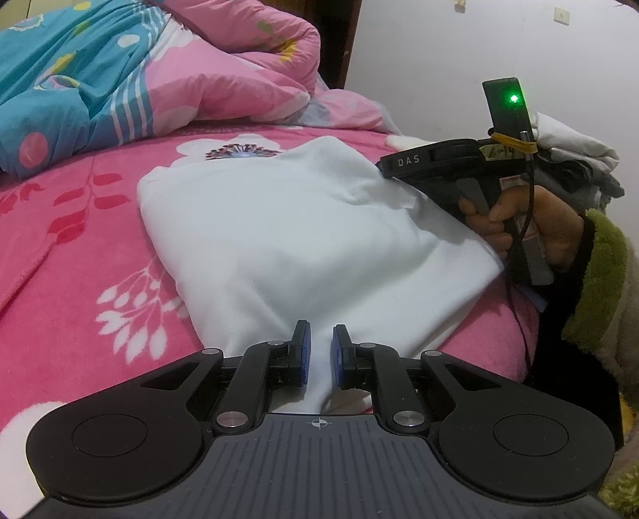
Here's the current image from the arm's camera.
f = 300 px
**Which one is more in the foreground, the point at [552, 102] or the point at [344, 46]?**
Closer: the point at [552, 102]

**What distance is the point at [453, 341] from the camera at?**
Roughly 18.1 centimetres.

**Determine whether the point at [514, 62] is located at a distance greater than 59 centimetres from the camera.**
yes

